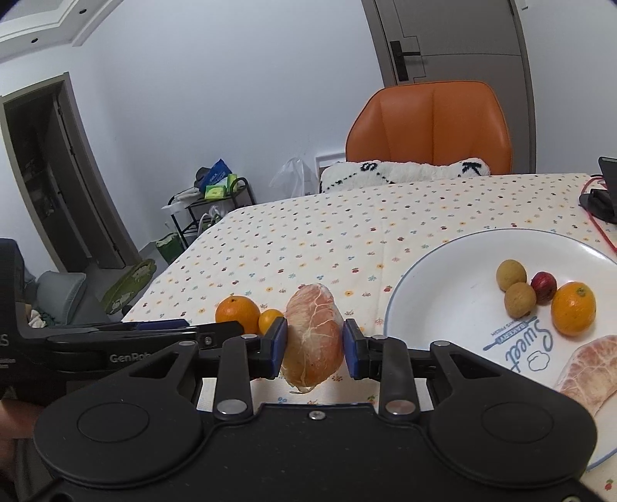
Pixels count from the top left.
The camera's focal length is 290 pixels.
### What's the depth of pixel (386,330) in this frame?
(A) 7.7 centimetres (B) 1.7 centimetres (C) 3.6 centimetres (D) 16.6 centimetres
D

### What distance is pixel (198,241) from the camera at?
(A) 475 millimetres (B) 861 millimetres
A

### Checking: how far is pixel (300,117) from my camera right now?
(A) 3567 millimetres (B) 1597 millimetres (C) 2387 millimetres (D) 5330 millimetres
B

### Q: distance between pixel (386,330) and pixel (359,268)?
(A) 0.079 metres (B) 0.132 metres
B

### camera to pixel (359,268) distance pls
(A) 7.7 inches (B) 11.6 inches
B

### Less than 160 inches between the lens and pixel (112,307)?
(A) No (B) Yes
B

